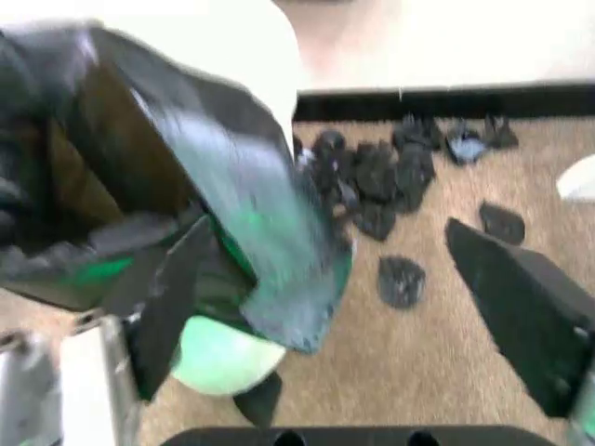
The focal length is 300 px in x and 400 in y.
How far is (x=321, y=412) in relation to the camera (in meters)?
0.36

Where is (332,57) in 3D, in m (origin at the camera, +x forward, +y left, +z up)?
(0.526, -0.066, 0.219)

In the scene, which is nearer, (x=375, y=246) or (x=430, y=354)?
(x=430, y=354)

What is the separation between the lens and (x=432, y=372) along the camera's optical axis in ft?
1.18

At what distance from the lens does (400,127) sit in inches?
21.83

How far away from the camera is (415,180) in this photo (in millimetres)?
495

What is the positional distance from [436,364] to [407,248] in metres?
0.13

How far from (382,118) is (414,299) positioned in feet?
0.92

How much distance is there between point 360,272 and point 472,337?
153 millimetres

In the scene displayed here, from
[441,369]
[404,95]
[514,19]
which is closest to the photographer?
[441,369]

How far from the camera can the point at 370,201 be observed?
490 mm

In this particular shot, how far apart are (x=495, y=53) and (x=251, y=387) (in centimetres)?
52.2

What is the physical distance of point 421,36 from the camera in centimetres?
47.4

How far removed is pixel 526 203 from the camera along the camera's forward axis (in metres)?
0.45

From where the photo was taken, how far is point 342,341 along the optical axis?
0.40 metres

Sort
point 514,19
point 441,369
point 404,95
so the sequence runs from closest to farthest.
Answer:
point 441,369
point 514,19
point 404,95

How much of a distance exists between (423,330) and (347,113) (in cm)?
33.5

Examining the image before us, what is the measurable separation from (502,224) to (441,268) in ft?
0.35

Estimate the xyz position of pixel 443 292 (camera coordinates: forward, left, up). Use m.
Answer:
(0.405, -0.202, -0.069)

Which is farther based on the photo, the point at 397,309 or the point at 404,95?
the point at 404,95

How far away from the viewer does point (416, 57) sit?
1.626ft

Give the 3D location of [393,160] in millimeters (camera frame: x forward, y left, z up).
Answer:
(527, -174, 84)
